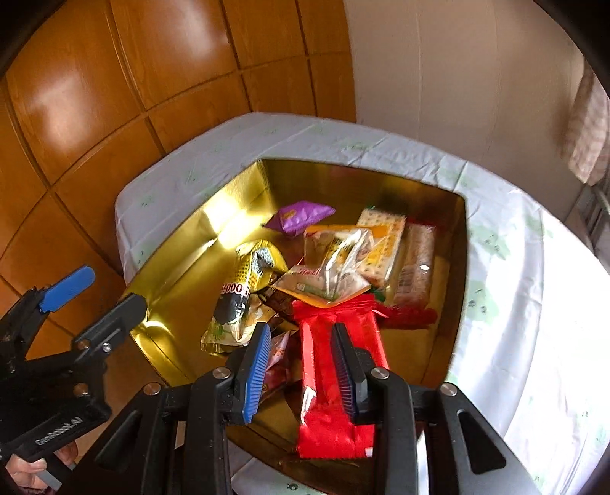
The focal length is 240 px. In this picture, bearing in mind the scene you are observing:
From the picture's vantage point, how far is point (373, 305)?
0.519ft

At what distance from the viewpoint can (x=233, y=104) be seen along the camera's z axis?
2.309 ft

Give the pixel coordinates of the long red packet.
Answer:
[332,382]

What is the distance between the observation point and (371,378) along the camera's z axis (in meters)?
0.07

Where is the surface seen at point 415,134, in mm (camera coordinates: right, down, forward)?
(667, -752, 1076)

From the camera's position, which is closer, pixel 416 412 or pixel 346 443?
pixel 416 412

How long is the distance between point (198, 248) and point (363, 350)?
0.24 metres

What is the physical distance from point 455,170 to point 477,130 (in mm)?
946

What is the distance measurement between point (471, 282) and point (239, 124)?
0.71m

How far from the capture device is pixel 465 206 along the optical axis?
0.18 m

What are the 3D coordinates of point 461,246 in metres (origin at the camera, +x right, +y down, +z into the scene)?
(0.153, -0.018, 0.183)

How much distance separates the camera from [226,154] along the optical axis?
0.46 meters

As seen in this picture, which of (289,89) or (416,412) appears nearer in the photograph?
(416,412)

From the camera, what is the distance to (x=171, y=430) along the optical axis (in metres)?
0.05

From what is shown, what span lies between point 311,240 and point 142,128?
0.72 m

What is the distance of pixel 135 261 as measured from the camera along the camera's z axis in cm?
29.0

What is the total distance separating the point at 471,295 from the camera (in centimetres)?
18.1

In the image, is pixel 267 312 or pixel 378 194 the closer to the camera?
pixel 267 312
